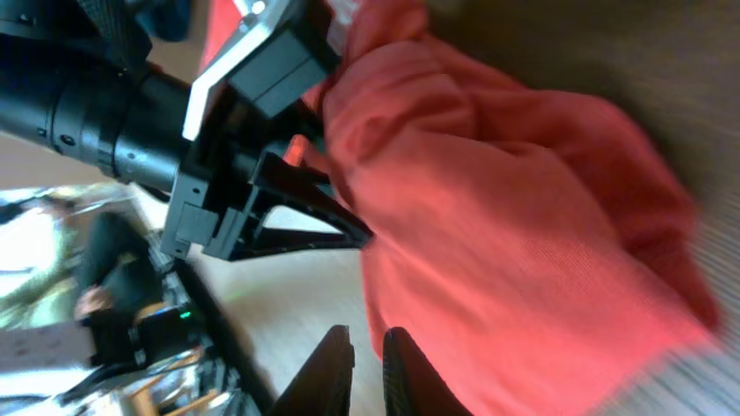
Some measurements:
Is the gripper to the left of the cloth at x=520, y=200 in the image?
yes

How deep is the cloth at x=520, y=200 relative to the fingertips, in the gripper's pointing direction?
6.2 cm

